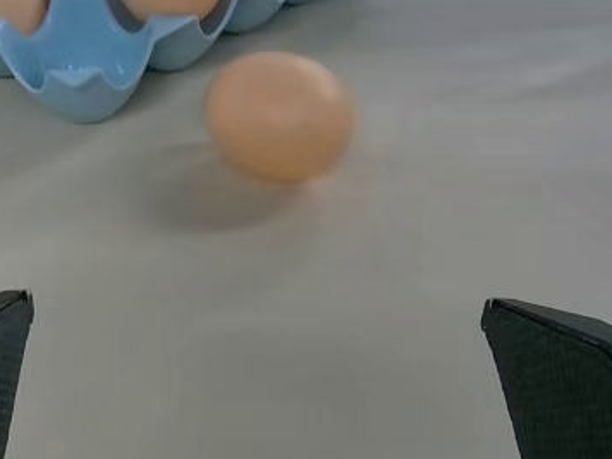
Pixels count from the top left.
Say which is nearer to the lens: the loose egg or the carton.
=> The loose egg
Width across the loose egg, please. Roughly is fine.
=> 5 centimeters
